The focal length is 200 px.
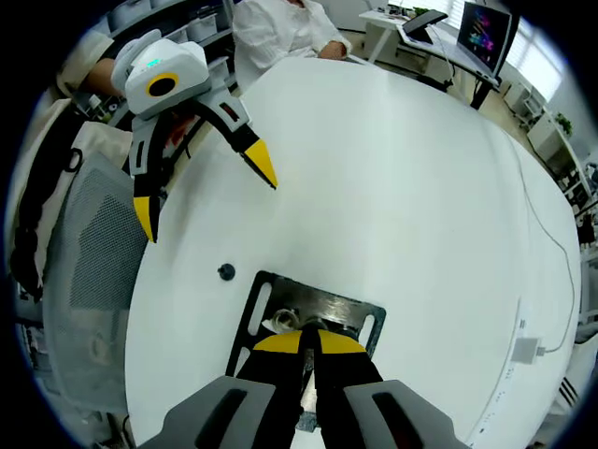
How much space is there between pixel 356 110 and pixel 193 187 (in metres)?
0.277

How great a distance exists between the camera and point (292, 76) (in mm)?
315

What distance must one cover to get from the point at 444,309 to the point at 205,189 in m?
0.335

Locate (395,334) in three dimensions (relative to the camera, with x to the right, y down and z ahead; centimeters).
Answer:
(9.1, 10.0, 17.5)

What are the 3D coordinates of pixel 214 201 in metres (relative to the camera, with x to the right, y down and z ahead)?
(-0.119, -0.047, 0.229)

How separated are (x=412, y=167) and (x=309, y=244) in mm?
176

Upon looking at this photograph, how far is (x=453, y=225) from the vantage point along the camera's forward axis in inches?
8.11

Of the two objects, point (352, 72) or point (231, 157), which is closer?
point (231, 157)

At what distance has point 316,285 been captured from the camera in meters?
0.194

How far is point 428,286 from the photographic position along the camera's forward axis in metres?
0.187

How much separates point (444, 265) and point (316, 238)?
6.15 inches

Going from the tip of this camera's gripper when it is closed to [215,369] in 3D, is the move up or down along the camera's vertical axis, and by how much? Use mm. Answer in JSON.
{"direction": "down", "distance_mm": 85}

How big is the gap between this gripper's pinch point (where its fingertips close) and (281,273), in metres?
0.084

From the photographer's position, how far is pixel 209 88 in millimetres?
128

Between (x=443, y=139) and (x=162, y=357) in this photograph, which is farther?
(x=443, y=139)

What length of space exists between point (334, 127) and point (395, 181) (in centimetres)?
11.9

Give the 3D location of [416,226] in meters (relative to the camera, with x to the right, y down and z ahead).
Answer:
(0.127, -0.014, 0.208)

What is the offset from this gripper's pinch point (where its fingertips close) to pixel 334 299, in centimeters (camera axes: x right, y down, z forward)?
(1.6, -1.4, 2.4)

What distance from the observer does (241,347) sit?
174 mm

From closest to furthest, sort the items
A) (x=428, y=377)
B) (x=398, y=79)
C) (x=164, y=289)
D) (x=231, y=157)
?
(x=428, y=377) < (x=164, y=289) < (x=231, y=157) < (x=398, y=79)

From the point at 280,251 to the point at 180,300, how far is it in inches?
5.46

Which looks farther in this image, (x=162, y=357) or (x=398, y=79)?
(x=398, y=79)

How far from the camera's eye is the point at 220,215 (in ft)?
0.729

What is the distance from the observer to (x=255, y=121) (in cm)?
27.0

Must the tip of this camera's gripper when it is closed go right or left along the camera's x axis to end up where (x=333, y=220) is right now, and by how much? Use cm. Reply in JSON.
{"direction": "right", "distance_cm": 2.3}

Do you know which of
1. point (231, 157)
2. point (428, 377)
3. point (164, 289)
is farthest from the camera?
point (231, 157)

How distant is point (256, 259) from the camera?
0.205m
